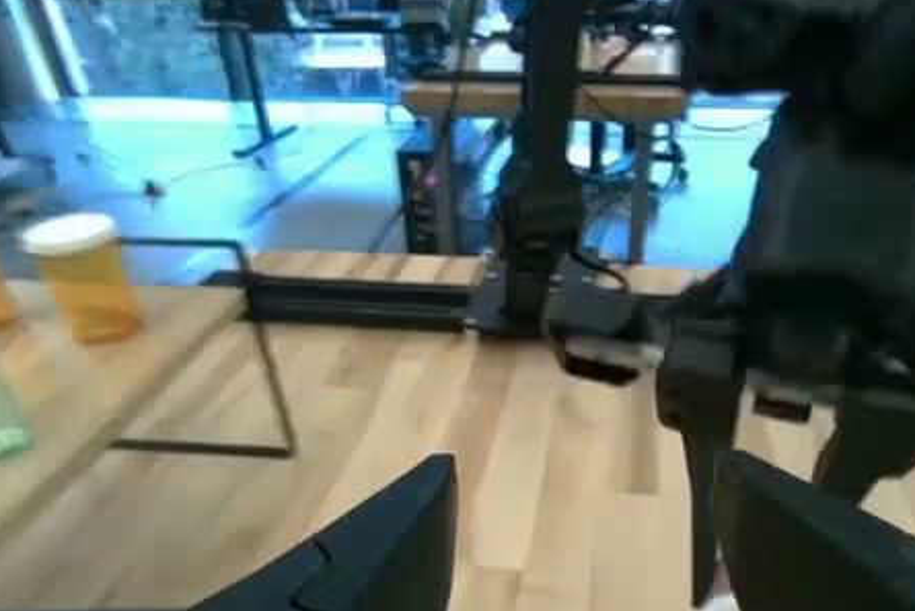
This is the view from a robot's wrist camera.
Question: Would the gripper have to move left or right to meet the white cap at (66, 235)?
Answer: left

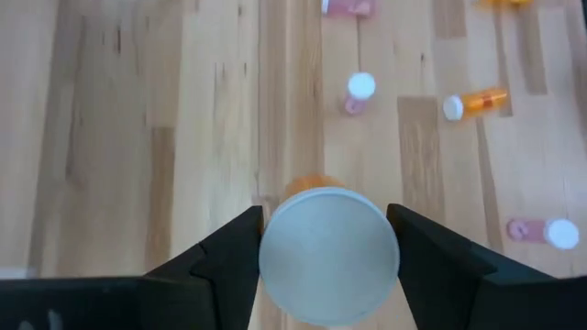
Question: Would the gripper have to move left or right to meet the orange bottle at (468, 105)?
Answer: right

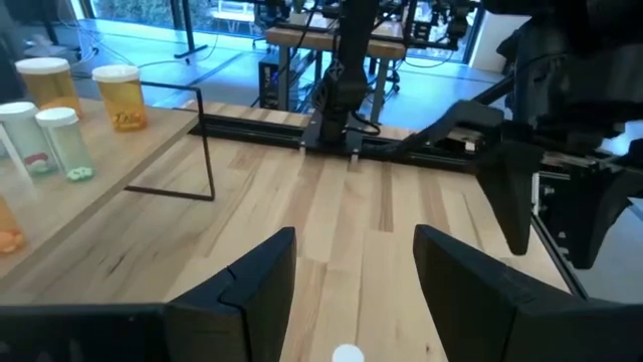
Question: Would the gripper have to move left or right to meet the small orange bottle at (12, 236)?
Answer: left

